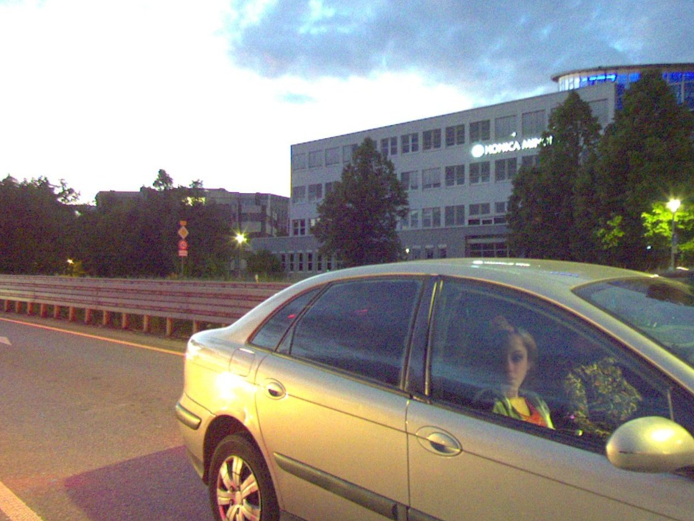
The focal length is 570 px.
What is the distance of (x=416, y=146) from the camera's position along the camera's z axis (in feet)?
197

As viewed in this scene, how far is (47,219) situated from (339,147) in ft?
93.1

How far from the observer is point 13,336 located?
1304 cm

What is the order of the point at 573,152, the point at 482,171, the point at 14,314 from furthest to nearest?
the point at 482,171
the point at 573,152
the point at 14,314

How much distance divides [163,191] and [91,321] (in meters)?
53.8

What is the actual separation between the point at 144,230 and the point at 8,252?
13.0 m

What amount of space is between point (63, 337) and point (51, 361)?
333cm

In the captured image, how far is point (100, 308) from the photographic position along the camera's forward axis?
14056 mm

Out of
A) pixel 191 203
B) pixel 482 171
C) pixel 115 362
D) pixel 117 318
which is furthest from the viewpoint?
pixel 191 203

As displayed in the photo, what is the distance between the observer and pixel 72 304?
49.8 feet

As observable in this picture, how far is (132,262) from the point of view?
67.5 m

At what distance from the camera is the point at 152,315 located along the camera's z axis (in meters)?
12.4

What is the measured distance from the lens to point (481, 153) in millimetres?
49985

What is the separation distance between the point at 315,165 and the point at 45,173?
3913 cm

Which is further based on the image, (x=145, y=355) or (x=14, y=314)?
(x=14, y=314)

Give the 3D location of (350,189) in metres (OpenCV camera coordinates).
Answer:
(0.35, -4.75, 39.26)

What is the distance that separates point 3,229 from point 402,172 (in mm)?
37226

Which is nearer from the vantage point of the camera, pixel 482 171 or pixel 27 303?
pixel 27 303

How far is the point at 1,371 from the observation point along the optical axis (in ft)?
28.7

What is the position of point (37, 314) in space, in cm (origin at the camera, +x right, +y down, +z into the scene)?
(-930, 160, 1852)

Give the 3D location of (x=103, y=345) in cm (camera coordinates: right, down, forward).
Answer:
(-452, 154, 1128)

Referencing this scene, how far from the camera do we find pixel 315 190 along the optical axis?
2533 inches

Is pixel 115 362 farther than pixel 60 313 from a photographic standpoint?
No
